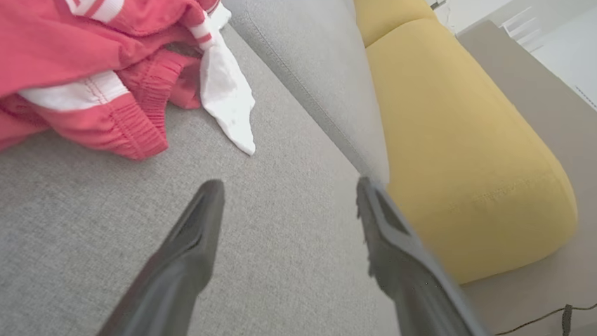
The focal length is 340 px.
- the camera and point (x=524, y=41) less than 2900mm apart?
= yes
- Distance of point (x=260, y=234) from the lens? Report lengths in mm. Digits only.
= 265
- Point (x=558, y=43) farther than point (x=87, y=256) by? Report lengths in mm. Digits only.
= 1546
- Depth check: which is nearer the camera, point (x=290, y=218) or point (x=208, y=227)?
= point (x=208, y=227)
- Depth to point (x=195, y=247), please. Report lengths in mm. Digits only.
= 81
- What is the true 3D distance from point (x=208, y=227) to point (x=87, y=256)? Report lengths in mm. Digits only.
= 112
